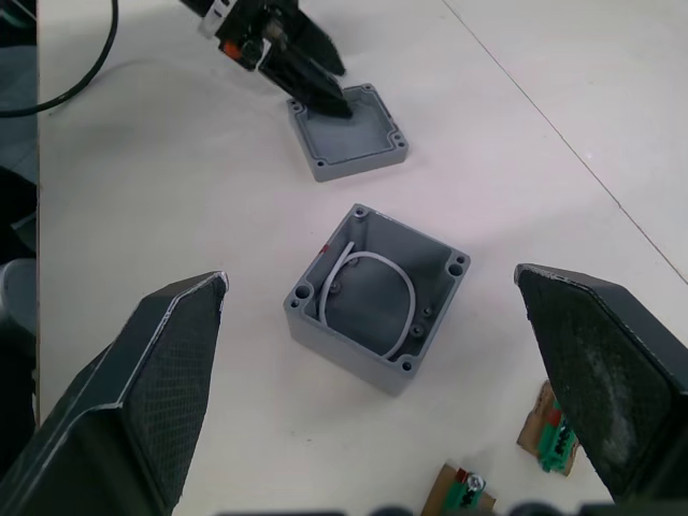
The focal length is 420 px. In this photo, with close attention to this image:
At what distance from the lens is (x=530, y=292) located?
0.10 m

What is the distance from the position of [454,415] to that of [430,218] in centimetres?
13.0

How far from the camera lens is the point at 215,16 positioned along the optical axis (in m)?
0.27

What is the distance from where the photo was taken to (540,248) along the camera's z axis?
0.28 metres

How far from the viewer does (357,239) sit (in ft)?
0.82

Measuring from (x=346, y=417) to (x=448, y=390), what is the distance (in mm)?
58

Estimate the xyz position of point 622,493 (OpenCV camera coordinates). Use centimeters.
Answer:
(4.6, 3.9, 6.7)

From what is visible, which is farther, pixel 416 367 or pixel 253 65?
pixel 253 65

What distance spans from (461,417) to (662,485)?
0.17 meters

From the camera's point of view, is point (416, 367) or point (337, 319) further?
point (337, 319)

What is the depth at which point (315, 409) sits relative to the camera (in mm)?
225

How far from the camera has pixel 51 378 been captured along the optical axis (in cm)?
23.5

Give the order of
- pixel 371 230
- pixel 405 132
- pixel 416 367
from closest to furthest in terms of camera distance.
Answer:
1. pixel 416 367
2. pixel 371 230
3. pixel 405 132

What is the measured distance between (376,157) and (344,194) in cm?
3.5

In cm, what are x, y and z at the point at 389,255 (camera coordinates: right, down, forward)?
(2.9, 0.2, 25.9)

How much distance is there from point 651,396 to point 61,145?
14.95 inches

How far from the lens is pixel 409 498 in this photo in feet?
0.67

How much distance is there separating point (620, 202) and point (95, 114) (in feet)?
1.35

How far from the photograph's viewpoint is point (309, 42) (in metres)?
0.31

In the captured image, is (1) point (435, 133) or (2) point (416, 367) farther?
(1) point (435, 133)

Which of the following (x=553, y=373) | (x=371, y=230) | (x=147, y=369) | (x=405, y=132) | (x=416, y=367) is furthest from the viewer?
(x=405, y=132)

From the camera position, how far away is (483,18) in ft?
1.44

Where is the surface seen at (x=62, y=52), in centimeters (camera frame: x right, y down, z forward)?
(-24.9, -17.8, 37.1)
